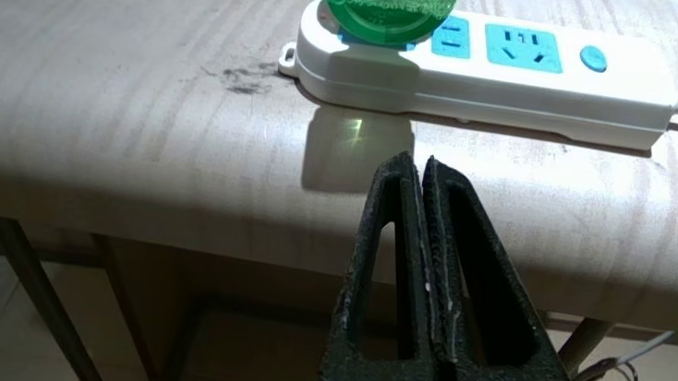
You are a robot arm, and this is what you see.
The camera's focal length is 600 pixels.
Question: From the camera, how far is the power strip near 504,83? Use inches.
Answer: I'd say 10.4 inches.

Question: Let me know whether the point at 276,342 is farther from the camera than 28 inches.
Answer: Yes

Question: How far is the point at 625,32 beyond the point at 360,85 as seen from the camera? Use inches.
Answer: The gap is 3.1 inches.

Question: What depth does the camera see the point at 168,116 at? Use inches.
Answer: It's about 11.0 inches away.

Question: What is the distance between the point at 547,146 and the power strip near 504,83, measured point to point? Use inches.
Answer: Around 1.6 inches.

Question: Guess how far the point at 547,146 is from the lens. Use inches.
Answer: It's roughly 11.0 inches from the lens.

